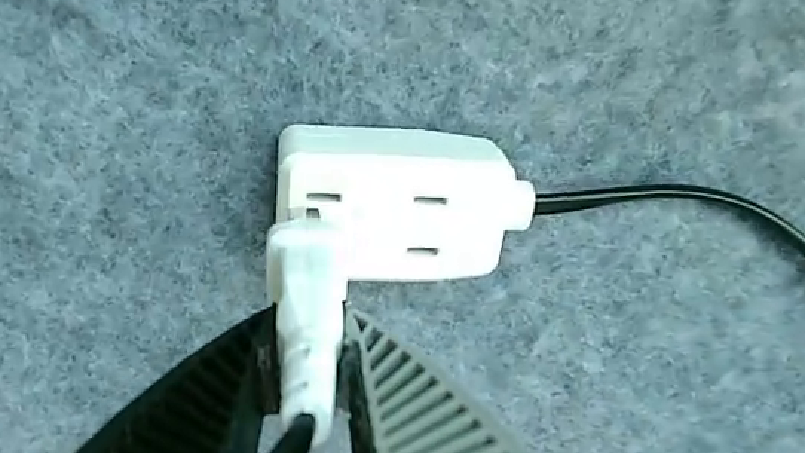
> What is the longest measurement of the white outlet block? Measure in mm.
57 mm
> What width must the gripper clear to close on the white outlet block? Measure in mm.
33 mm
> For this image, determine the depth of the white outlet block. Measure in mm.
137 mm
